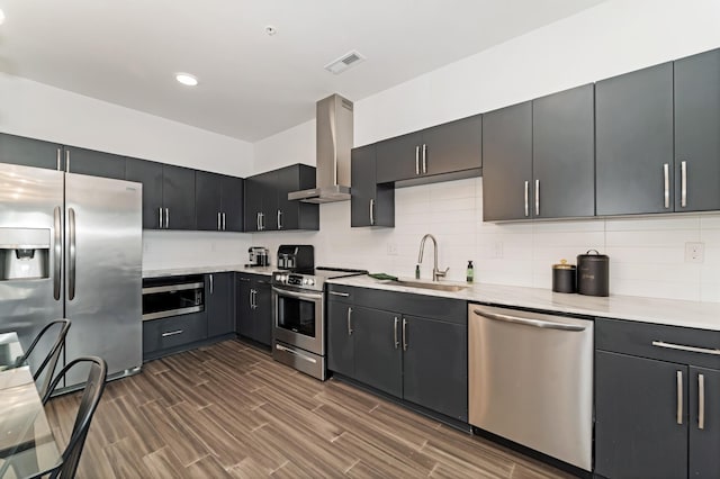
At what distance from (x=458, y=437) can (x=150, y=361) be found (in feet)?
10.6

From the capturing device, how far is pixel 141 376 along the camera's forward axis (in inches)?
117

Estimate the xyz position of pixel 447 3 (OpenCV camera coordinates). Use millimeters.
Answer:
(583, -1577, 2033)

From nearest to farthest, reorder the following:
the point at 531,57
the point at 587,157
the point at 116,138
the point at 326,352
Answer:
the point at 587,157 → the point at 531,57 → the point at 326,352 → the point at 116,138

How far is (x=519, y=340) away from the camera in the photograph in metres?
1.83

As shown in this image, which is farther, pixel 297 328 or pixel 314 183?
pixel 314 183

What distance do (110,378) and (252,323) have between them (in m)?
1.38

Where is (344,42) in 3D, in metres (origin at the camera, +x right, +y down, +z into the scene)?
(-0.12, -1.57, 2.42)

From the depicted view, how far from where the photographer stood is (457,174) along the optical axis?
2.60 m

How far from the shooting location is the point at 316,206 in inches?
154

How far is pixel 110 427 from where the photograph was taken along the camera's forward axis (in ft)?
6.99

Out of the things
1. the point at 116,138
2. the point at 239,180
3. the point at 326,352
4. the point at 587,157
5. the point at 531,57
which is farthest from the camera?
the point at 239,180

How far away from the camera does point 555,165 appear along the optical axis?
6.57 feet

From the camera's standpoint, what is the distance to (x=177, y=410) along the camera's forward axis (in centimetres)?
237

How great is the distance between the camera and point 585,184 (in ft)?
6.21

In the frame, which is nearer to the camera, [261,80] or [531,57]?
[531,57]

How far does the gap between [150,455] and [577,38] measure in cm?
395

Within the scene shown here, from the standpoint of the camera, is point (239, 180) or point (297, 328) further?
point (239, 180)

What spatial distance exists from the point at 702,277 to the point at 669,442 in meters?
0.96

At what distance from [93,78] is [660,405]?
484cm

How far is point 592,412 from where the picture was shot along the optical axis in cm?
161

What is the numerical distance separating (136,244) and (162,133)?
5.63ft

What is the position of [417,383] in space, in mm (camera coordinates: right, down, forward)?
(439, 1095, 2301)
